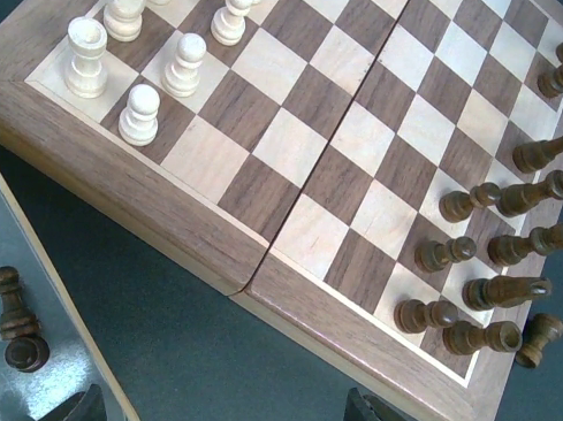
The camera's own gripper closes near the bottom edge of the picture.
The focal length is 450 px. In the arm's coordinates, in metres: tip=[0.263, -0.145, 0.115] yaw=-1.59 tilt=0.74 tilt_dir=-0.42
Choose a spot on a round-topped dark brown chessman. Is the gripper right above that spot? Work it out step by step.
Round-topped dark brown chessman: pixel (546, 328)
Spot straight below the gripper: (144, 390)
Error right in the picture ≈ 0.223 m
Error up in the picture ≈ 0.032 m
Picture right, in the arm's axes = (cos(yaw), sin(yaw)) = (cos(-1.59), sin(-1.59)) = (-0.019, -1.000)
Picture up, in the arm's axes = (-sin(yaw), cos(yaw)) = (1.000, -0.019)
Move = error right · picture right + error up · picture up = 0.223 · (-0.019, -1.000) + 0.032 · (1.000, -0.019) = (0.028, -0.224) m
New position = tip + move = (0.263, -0.145) + (0.028, -0.224) = (0.291, -0.369) m
Distance to move = √(0.028² + (-0.224)²) = 0.226 m
Lined up (within 0.02 m)? 0.226 ≥ 0.02, so no
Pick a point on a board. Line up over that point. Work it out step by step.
Board: pixel (287, 183)
Spot straight below the gripper: (144, 390)
Error right in the picture ≈ 0.056 m
Error up in the picture ≈ 0.092 m
Picture right, in the arm's axes = (cos(yaw), sin(yaw)) = (cos(-1.59), sin(-1.59)) = (-0.019, -1.000)
Picture up, in the arm's axes = (-sin(yaw), cos(yaw)) = (1.000, -0.019)
Move = error right · picture right + error up · picture up = 0.056 · (-0.019, -1.000) + 0.092 · (1.000, -0.019) = (0.091, -0.058) m
New position = tip + move = (0.263, -0.145) + (0.091, -0.058) = (0.354, -0.203) m
Distance to move = √(0.091² + (-0.058)²) = 0.108 m
Lined up already (within 0.02 m)? 0.108 ≥ 0.02, so no
